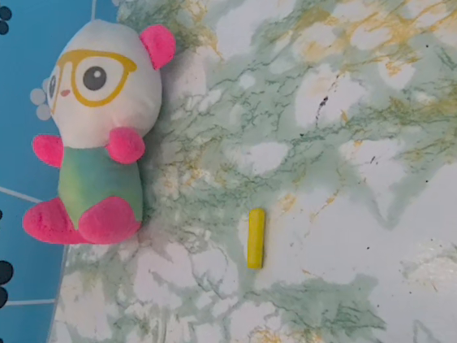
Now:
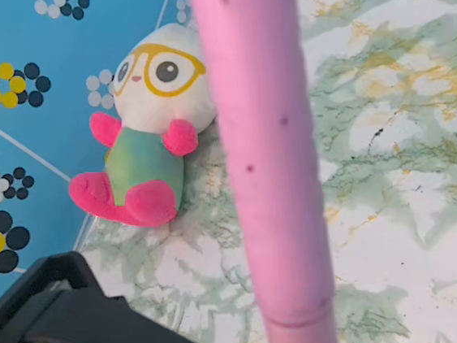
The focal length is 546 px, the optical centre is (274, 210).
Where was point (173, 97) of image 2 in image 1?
[107, 105]
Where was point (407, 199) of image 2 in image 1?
[362, 174]
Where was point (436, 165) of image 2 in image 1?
[387, 130]
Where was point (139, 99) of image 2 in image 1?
[73, 114]
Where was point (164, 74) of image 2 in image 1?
[92, 81]
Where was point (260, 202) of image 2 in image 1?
moved
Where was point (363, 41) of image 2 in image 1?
out of view
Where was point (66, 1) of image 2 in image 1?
out of view
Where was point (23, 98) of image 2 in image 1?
out of view
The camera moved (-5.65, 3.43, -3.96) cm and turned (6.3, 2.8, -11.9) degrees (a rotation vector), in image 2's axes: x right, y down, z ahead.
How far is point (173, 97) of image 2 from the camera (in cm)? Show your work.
Match in image 1: (107, 105)
Lens distortion: small, but non-square pixels can throw off triangulation
Depth ≈ 50.4 cm
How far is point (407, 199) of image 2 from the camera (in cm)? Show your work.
Match in image 1: (362, 174)
Lens distortion: small
Without the rotation = (362, 174) rotated by (-6.3, -2.8, 11.9) degrees = (334, 250)
Shift in x = 334 - 407 = -73 px
Pixels from centre = 334 - 274 = 60 px
Depth = (focal length × move right - pixels from centre × move ahead) / shift = (546 × (-5.65) - 60 × (-3.96)) / (-73) = (-3084.9 - (-237.6)) / (-73) = -2847.3 / (-73) = 39.0 cm
